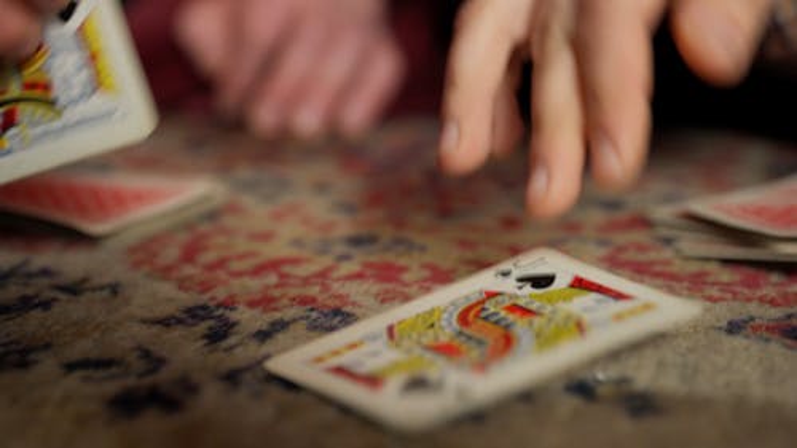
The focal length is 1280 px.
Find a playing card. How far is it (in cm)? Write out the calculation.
Position in the image: (478, 338)
Endpoints: (271, 370), (692, 303)
Span in pixels = √((692 − 271)² + (370 − 303)²) = 426 px
Physical span ≈ 10.2 cm
Depth = focal length × physical span / span in pixels = 1280 × 10.2 / 426 = 30.6 cm
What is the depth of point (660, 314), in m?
0.31
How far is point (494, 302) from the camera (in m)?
0.33
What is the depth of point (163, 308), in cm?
35.6
